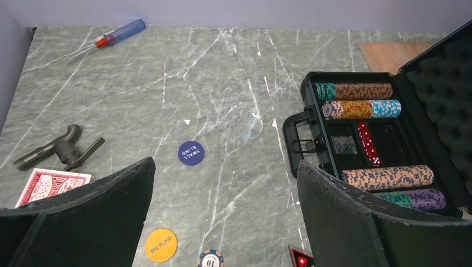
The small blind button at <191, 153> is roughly 48 millimetres across.
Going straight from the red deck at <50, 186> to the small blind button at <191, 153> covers 228 millimetres.
